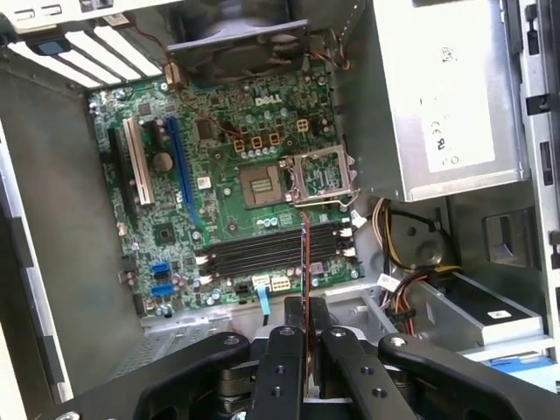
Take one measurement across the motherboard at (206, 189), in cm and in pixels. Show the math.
Physical size ≈ 24.6 cm
Edge pixels: (113, 206), (351, 164)
Size in the image = √((351 - 113)² + (206 - 164)²) = 242 px
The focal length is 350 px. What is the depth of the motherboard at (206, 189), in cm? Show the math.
Depth = focal length × physical size / size in the image = 350 × 24.6 / 242 = 35.6 cm
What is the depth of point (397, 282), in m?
0.341
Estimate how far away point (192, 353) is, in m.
0.101
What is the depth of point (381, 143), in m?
0.243
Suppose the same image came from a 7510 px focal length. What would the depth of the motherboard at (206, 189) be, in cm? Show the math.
Depth = focal length × physical size / size in the image = 7510 × 24.6 / 242 = 763.4 cm
